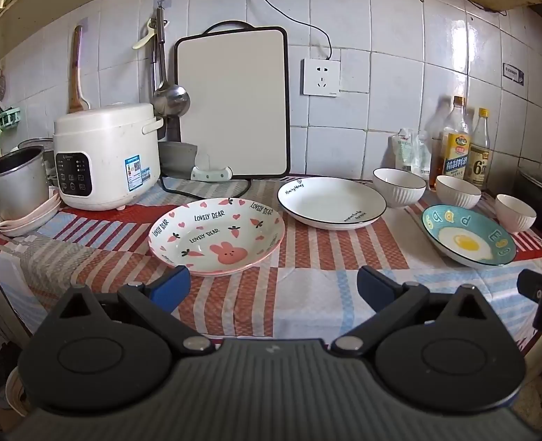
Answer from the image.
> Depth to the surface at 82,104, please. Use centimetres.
57.4 cm
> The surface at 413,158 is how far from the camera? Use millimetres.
580 mm
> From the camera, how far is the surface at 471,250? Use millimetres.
344 mm
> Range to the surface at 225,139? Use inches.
23.5 in
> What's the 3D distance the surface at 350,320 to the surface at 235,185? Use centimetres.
42.2 cm
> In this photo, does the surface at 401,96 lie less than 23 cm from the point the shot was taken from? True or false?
false
